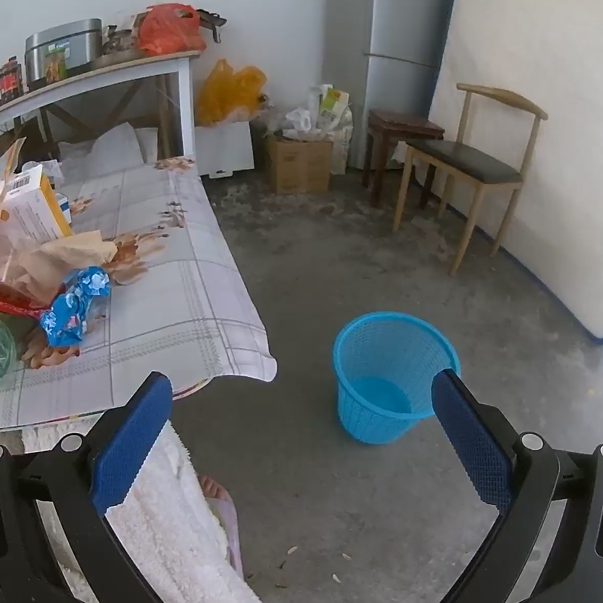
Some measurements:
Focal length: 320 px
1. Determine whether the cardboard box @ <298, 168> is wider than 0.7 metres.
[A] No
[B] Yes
[A] No
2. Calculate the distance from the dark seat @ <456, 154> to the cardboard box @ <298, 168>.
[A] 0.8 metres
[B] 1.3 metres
[A] 0.8 metres
